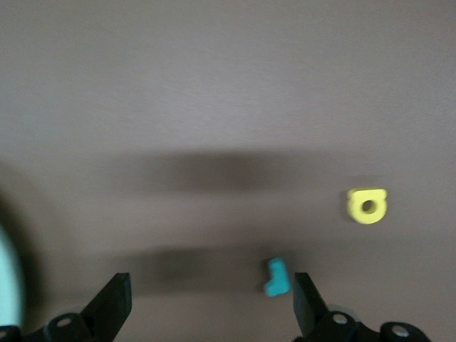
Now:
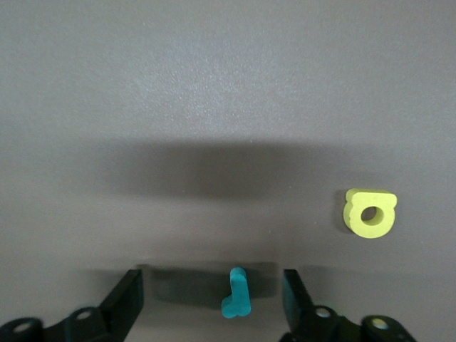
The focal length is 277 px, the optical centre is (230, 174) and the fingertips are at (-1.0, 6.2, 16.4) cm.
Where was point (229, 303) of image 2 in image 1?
[271, 286]
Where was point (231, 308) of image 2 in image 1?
[273, 288]
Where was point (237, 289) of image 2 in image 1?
[277, 274]
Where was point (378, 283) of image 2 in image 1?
[380, 258]
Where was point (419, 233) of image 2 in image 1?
[407, 216]
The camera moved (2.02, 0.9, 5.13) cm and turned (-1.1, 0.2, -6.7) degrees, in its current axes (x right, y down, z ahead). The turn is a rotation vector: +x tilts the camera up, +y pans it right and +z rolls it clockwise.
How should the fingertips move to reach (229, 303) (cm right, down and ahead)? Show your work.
Same point in image 1: (271, 286)
Lens distortion: small
Without the rotation = (271, 286) rotated by (1.1, -0.2, 6.7) degrees = (257, 284)
Parallax in x = 257 - 229 = 28 px
Pixels from centre = 257 - 230 = 27 px
Depth = (focal length * move right - pixels from centre * move ahead) / parallax = (277 * 2.02 - 27 * 5.13) / 28 = (559.54 - 138.51) / 28 = 421.03 / 28 = 15.0 cm
Right of the camera = (x - centre x) * depth / focal length = (229 - 230) * 15.0 / 277 = -0.1 cm
Down from the camera = (y - centre y) * depth / focal length = (303 - 174) * 15.0 / 277 = 7.0 cm
From the fingertips = (right, down, depth) - fingertips = (-0.1, 7.0, 15.0) - (-1.0, 6.2, 16.4) = (0.9, 0.8, -1.4) cm
Is that point where the fingertips would close? yes
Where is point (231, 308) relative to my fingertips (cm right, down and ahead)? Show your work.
Same point in image 1: (273, 288)
Lens distortion: small
Without the rotation = (273, 288) rotated by (1.1, -0.2, 6.7) degrees = (259, 286)
Parallax in x = 259 - 231 = 28 px
Pixels from centre = 259 - 230 = 29 px
Depth = (focal length * move right - pixels from centre * move ahead) / parallax = (277 * 2.02 - 29 * 5.13) / 28 = (559.54 - 148.77) / 28 = 410.77 / 28 = 14.7 cm
Right of the camera = (x - centre x) * depth / focal length = (231 - 230) * 14.7 / 277 = 0.1 cm
Down from the camera = (y - centre y) * depth / focal length = (308 - 174) * 14.7 / 277 = 7.1 cm
From the fingertips = (right, down, depth) - fingertips = (0.1, 7.1, 14.7) - (-1.0, 6.2, 16.4) = (1.1, 0.9, -1.7) cm
Is that point where the fingertips would close? yes
